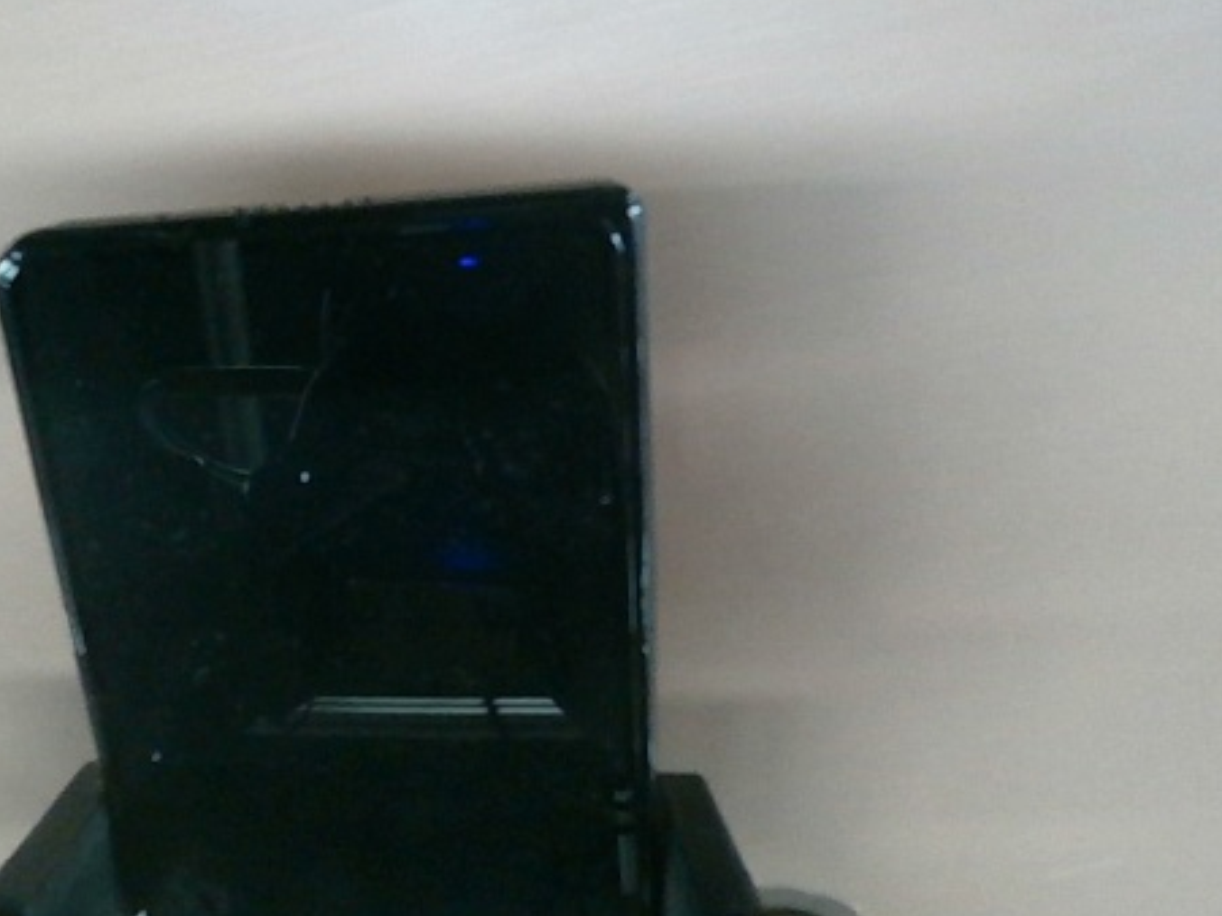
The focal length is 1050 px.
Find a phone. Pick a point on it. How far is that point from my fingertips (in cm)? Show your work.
Where the fingertips would meet: pixel (403, 808), depth ≈ 16.4 cm
Phone: pixel (337, 437), depth ≈ 11.6 cm
Forward = object depth - fingertip depth = 11.6 - 16.4 = -4.8 cm
Right of the fingertips ≈ -0.4 cm
Down from the fingertips ≈ -5.9 cm
Total distance = sqrt(forward^2 + right^2 + down^2) = sqrt((-4.8)^2 + (-0.4)^2 + (-5.9)^2) = 7.6 cm
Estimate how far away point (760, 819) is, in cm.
17.4
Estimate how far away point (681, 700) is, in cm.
16.8
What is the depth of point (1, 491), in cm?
15.9
